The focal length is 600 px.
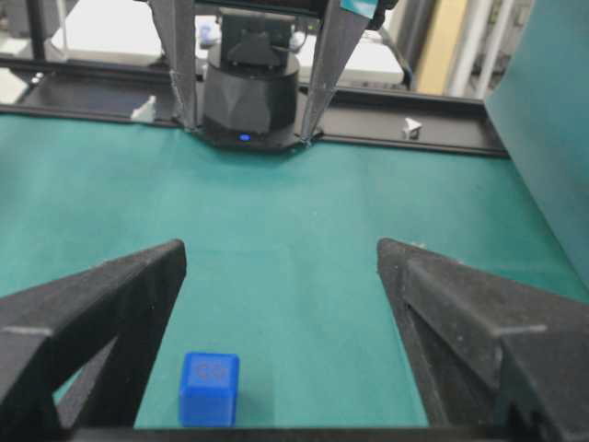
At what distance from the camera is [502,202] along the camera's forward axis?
716mm

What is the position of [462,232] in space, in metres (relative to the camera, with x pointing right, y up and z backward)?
(0.188, -0.003, -0.656)

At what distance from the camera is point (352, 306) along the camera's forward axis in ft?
1.776

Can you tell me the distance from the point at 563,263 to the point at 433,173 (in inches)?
7.51

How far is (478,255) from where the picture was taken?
0.626 meters

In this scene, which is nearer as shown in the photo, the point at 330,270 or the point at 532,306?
the point at 532,306

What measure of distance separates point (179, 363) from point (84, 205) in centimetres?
22.4

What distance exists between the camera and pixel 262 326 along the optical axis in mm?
507

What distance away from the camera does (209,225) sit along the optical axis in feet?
1.991

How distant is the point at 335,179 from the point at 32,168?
0.336 m

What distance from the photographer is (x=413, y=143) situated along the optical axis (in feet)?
2.574

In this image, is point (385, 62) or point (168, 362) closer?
point (168, 362)

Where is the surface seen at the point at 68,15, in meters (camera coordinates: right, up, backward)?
(-0.377, 0.365, -1.017)

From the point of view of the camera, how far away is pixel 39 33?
84.4 cm

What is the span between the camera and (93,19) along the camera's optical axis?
1.023 meters

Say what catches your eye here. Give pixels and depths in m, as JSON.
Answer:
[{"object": "black frame rail", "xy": [433, 129], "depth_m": 0.829}, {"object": "blue block", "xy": [210, 388], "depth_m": 0.400}]
